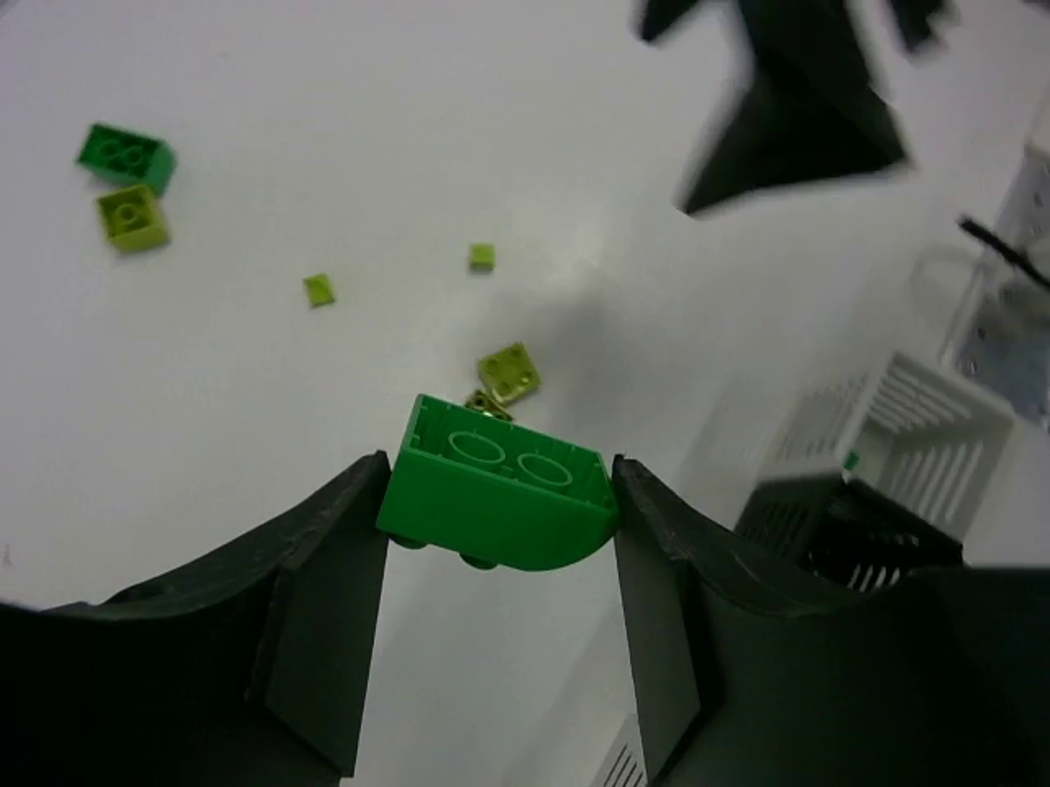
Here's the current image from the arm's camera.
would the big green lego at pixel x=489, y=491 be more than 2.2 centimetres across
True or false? true
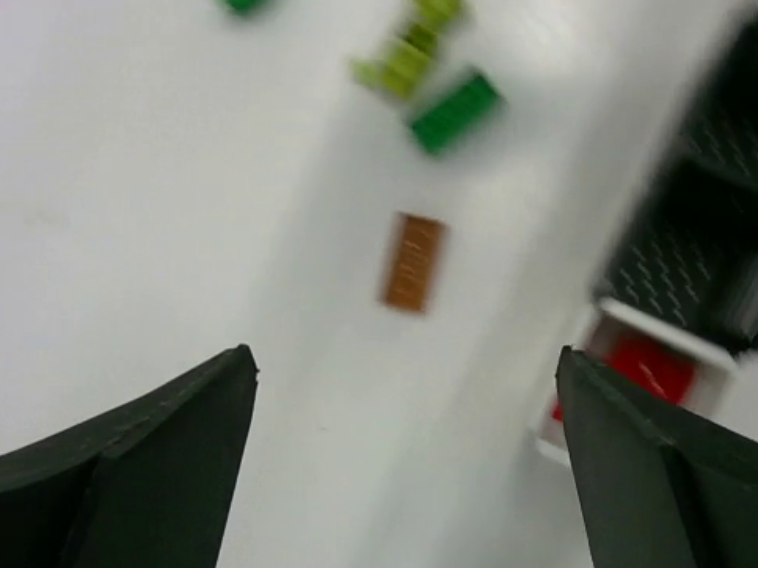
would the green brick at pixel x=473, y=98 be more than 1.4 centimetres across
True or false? true
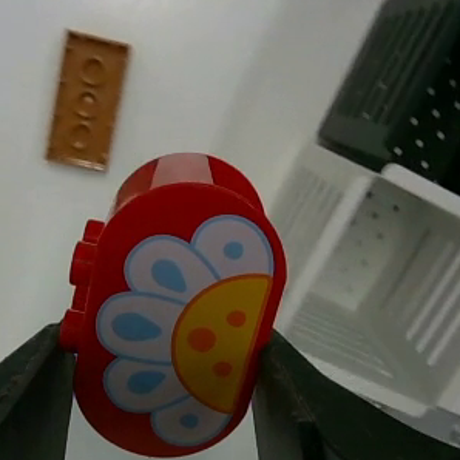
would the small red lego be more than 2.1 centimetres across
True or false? true
